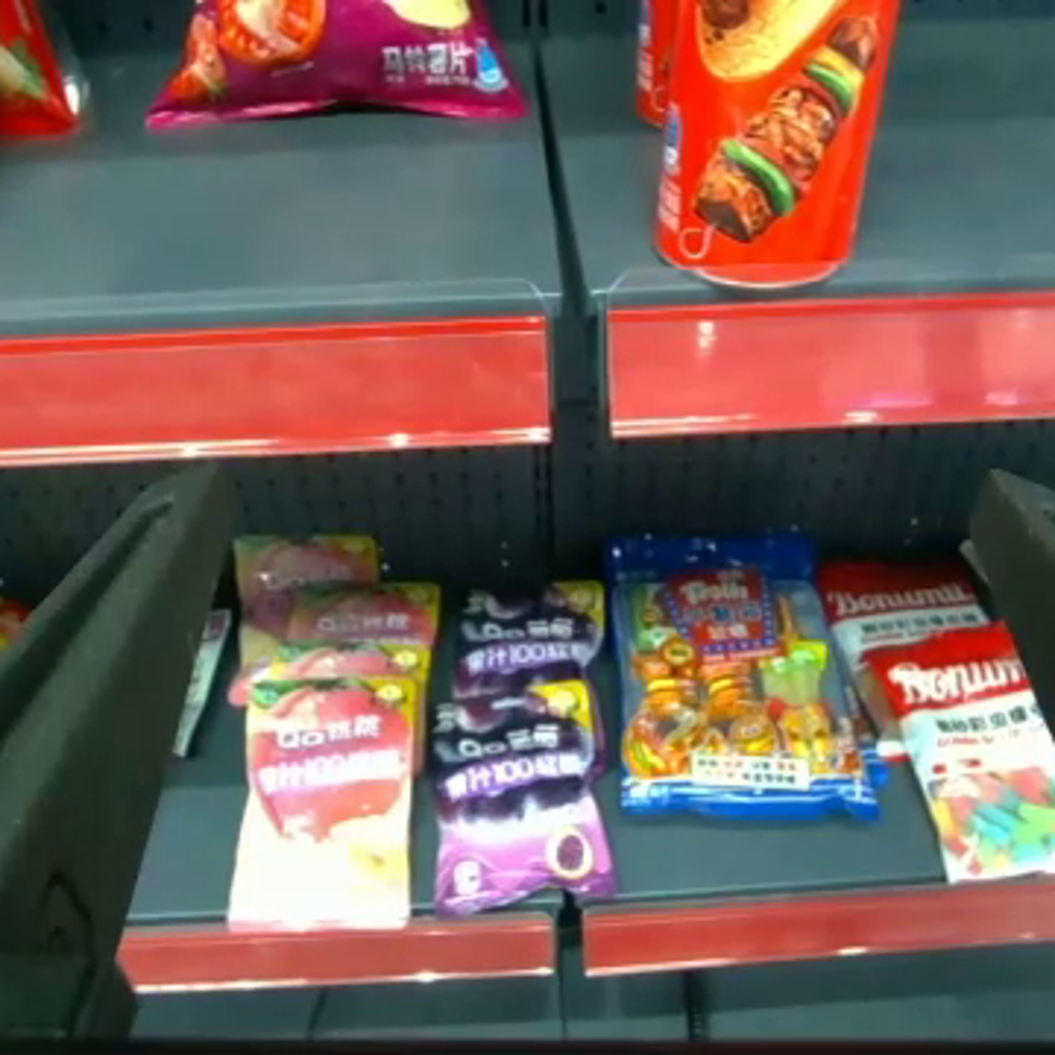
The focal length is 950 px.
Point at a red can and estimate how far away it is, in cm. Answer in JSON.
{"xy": [780, 60], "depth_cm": 25.7}
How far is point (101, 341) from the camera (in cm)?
29.3
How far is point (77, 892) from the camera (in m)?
0.083
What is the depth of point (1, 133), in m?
0.429
